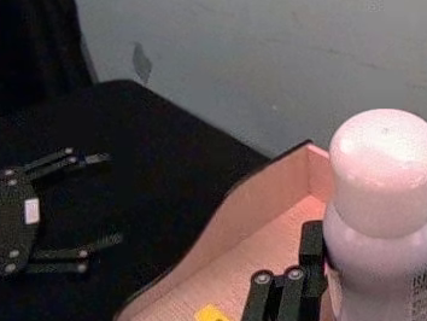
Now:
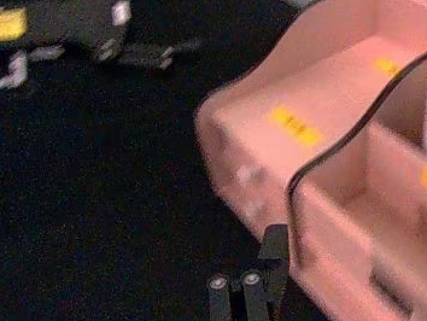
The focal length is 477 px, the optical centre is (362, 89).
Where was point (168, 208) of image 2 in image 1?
out of view
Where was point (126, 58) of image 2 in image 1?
[35, 267]
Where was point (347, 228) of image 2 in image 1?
out of view
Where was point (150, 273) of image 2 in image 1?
out of view
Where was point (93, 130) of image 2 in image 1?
out of view
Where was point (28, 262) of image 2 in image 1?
out of view
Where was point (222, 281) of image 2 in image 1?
on the gripper
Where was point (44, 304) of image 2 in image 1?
out of view
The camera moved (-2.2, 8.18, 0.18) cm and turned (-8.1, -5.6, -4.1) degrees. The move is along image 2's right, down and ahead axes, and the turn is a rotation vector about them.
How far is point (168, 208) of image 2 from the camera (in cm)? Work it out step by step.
Same point in image 1: out of view, so can't triangulate
Depth by eye: about 38.2 cm
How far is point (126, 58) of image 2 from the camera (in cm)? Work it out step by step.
Same point in image 1: (35, 267)
Lens distortion: too large to triangulate
Depth by eye: about 35.5 cm
